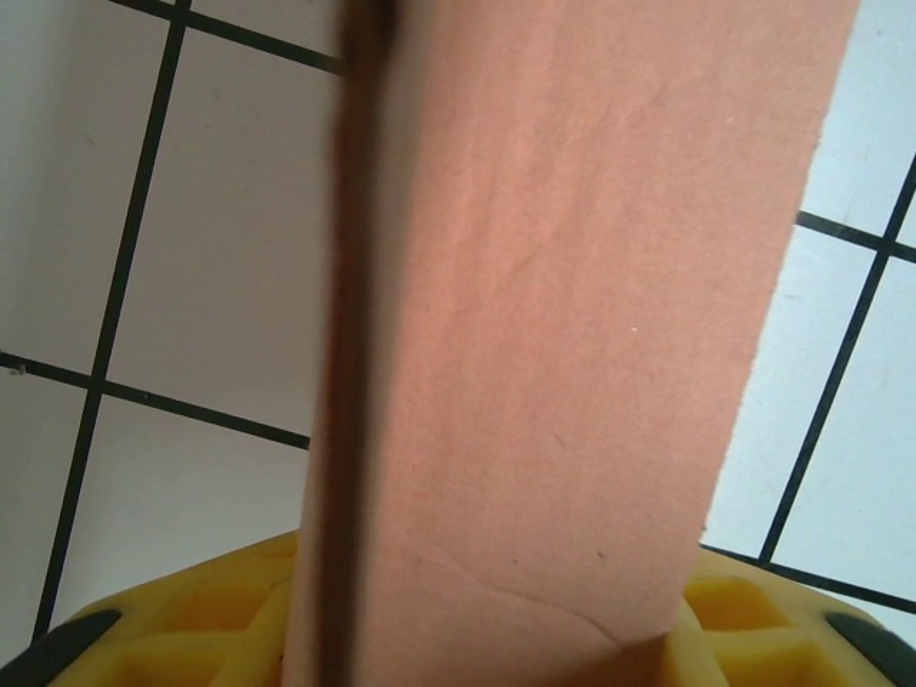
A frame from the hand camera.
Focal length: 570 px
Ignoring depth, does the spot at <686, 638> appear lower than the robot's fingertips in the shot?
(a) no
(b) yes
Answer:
b
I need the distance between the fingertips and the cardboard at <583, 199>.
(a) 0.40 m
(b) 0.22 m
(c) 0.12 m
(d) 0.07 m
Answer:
d
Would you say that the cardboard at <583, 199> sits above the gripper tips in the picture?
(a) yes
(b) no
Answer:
a
